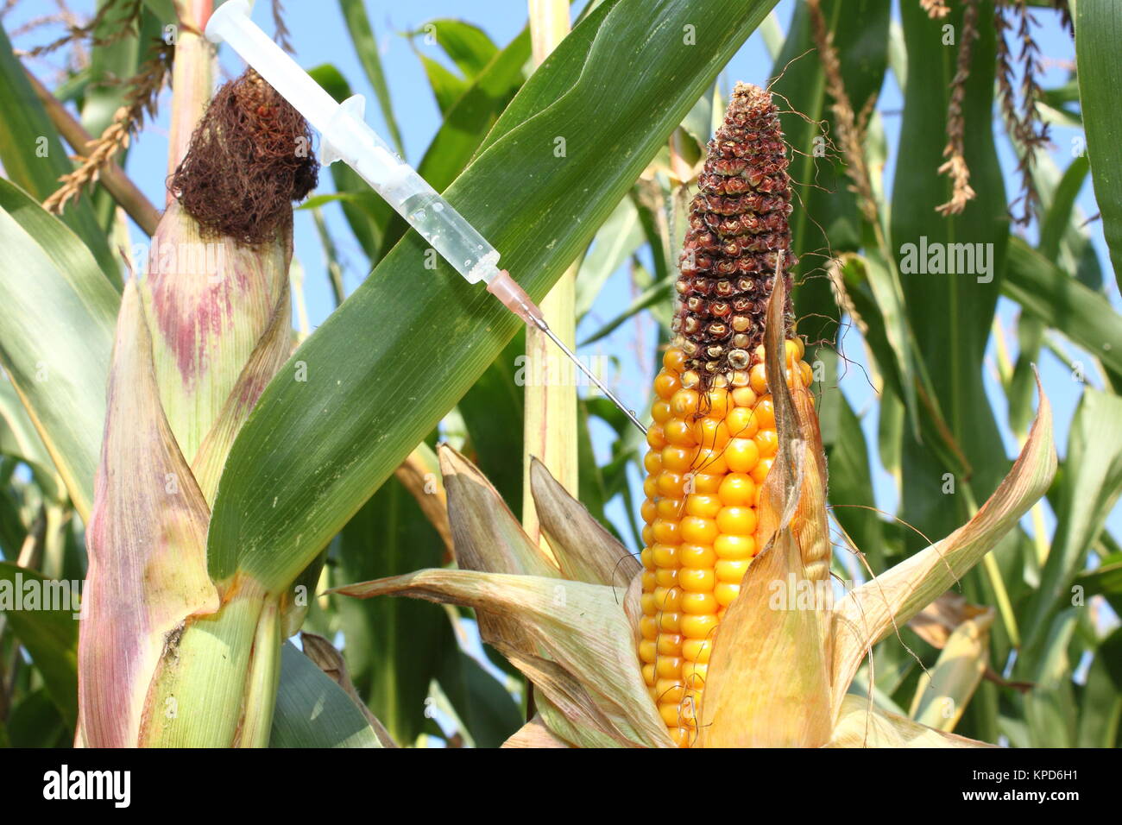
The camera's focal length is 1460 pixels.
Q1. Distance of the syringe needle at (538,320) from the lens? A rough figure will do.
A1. 15 in

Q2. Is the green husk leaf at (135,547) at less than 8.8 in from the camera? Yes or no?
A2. No

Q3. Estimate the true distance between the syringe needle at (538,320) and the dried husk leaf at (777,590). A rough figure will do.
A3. 4 in

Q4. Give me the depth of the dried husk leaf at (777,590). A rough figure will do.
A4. 14 in

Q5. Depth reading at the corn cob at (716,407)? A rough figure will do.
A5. 15 in

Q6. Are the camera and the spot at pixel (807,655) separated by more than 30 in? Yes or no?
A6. No

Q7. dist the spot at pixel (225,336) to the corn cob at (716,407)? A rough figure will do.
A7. 5 in

